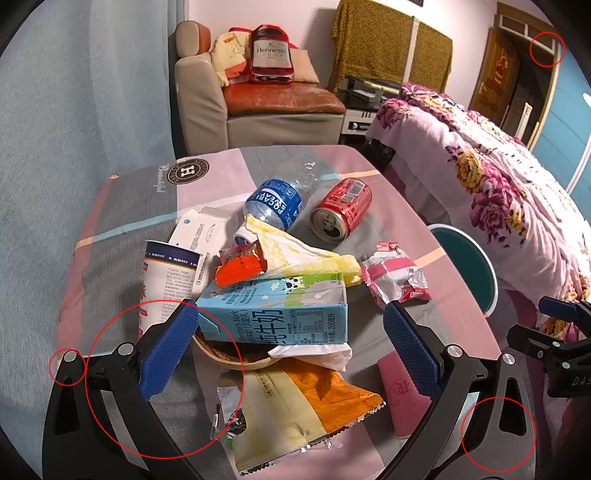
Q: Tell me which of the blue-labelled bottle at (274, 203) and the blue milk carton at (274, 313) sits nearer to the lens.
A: The blue milk carton
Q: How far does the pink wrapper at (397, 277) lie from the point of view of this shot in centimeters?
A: 21.2 centimetres
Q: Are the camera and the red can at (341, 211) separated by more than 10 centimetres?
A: Yes
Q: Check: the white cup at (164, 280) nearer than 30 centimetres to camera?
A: Yes
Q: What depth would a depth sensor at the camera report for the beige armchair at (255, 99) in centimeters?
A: 96.5 centimetres
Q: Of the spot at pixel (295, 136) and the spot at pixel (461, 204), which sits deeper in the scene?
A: The spot at pixel (295, 136)
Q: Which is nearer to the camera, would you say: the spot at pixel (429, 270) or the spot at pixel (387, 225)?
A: The spot at pixel (429, 270)
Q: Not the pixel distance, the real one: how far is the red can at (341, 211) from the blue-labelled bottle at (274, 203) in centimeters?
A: 8.0 centimetres
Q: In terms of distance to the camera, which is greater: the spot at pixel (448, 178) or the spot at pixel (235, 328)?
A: The spot at pixel (448, 178)
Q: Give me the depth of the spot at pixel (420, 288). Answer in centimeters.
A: 23.1 centimetres
